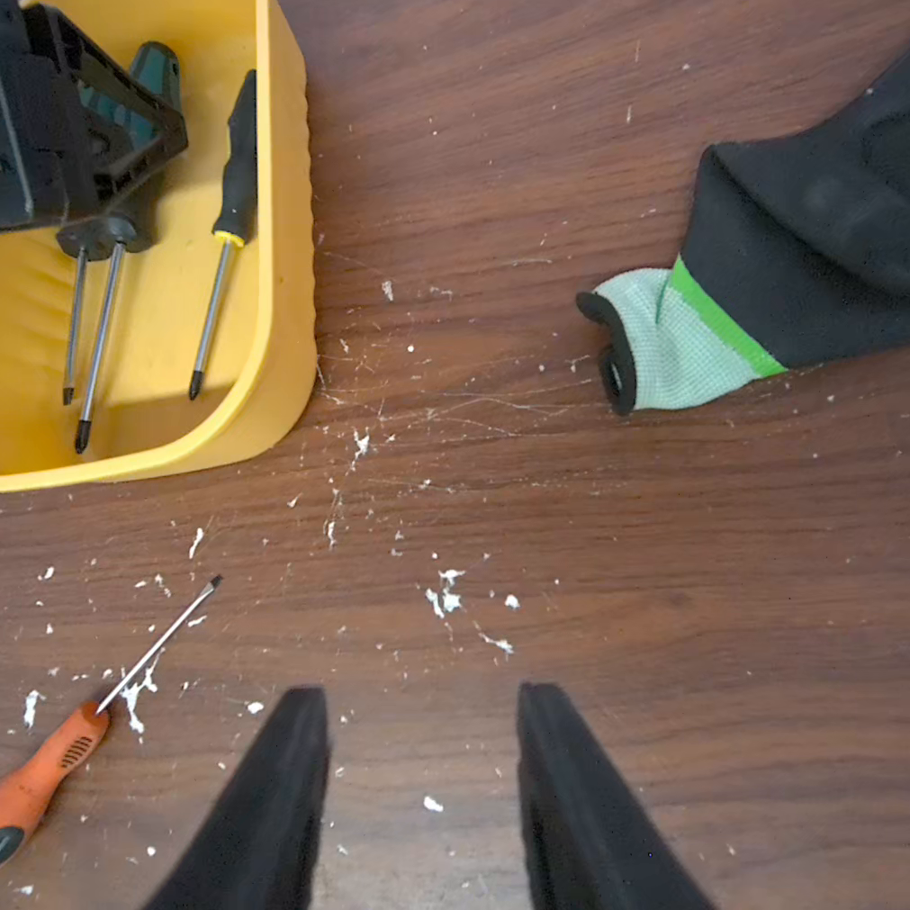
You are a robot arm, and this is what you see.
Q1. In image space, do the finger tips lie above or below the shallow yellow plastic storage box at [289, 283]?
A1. Below.

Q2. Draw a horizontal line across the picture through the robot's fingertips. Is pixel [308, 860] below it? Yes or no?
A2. Yes.

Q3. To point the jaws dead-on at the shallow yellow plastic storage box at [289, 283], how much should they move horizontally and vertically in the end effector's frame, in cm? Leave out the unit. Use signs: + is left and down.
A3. [5.0, -1.1]

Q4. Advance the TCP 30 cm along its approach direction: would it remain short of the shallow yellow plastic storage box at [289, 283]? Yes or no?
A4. No.

